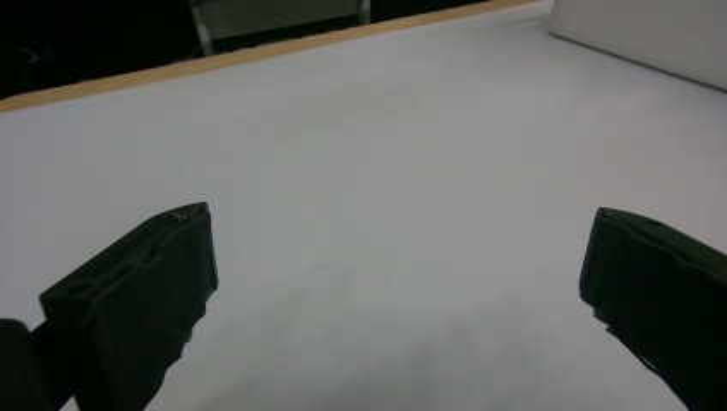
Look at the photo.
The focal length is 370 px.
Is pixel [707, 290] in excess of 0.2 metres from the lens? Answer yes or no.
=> no
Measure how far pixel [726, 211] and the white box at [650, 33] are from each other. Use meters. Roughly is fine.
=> Around 0.22 metres, point to point.
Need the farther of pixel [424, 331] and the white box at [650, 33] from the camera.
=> The white box at [650, 33], I'd say.
